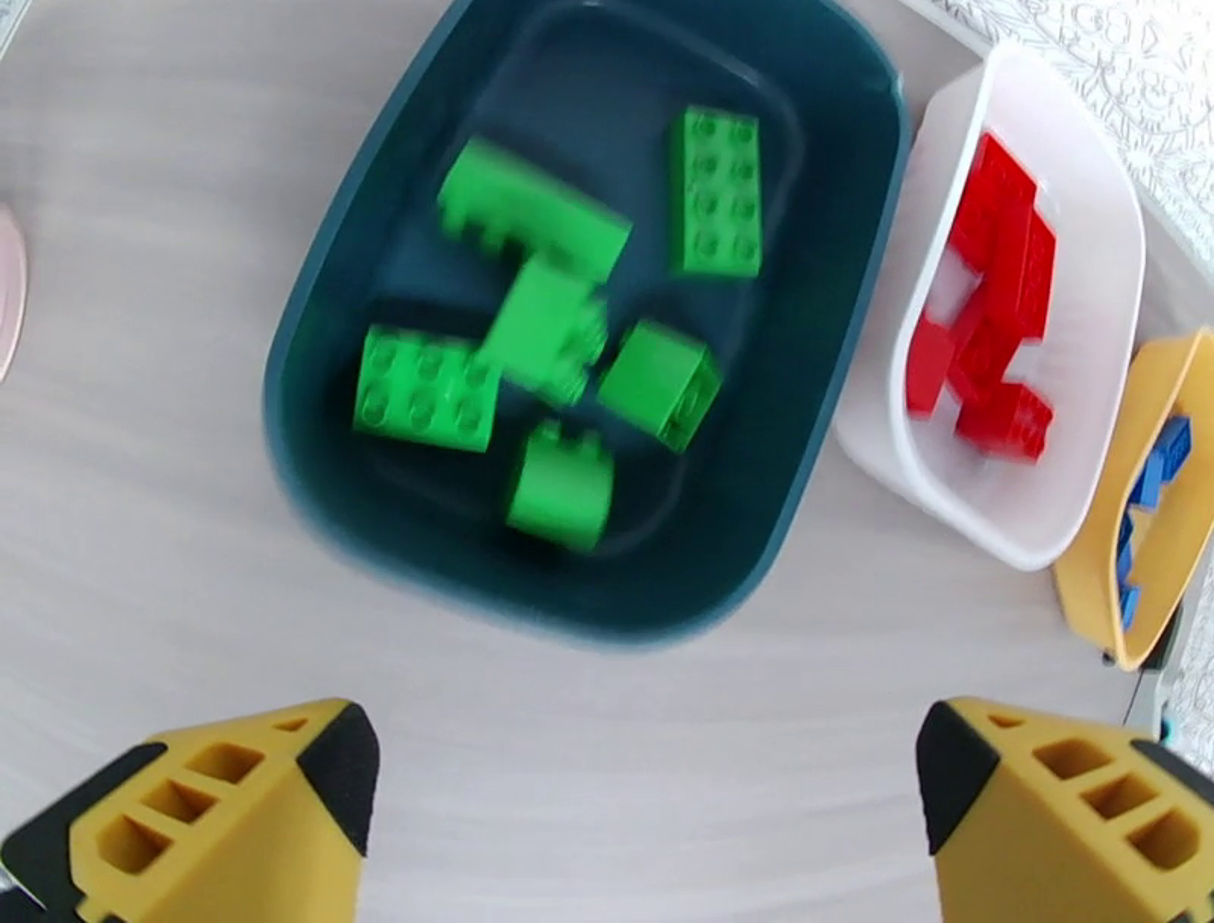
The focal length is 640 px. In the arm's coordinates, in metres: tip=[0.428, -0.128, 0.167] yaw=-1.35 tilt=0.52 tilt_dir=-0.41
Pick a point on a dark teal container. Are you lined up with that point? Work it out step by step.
Dark teal container: at (607, 614)
Where the gripper would land: (523, 599)
Error right in the image ≈ 0.028 m
Error up in the image ≈ -0.009 m
Image right, in the arm's axes = (cos(yaw), sin(yaw)) = (cos(-1.35), sin(-1.35)) = (0.219, -0.976)
Image up, in the arm's axes = (-sin(yaw), cos(yaw)) = (0.976, 0.219)
Move = error right * image right + error up * image up = 0.028 * (0.219, -0.976) + (-0.009) * (0.976, 0.219) = (-0.003, -0.029) m
Target = tip + move = (0.428, -0.128) + (-0.003, -0.029) = (0.425, -0.157) m
Length of the move = sqrt((-0.003)^2 + (-0.029)^2) = 0.029 m
Lined up (within 0.02 m)? 0.029 >= 0.02, so no
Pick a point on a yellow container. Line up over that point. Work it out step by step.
Yellow container: at (1102, 592)
Where the gripper would land: (523, 599)
Error right in the image ≈ 0.319 m
Error up in the image ≈ -0.044 m
Image right, in the arm's axes = (cos(yaw), sin(yaw)) = (cos(-1.35), sin(-1.35)) = (0.219, -0.976)
Image up, in the arm's axes = (-sin(yaw), cos(yaw)) = (0.976, 0.219)
Move = error right * image right + error up * image up = 0.319 * (0.219, -0.976) + (-0.044) * (0.976, 0.219) = (0.027, -0.321) m
Target = tip + move = (0.428, -0.128) + (0.027, -0.321) = (0.455, -0.449) m
Length of the move = sqrt(0.027^2 + (-0.321)^2) = 0.322 m
Already lined up (within 0.02 m)? 0.322 >= 0.02, so no
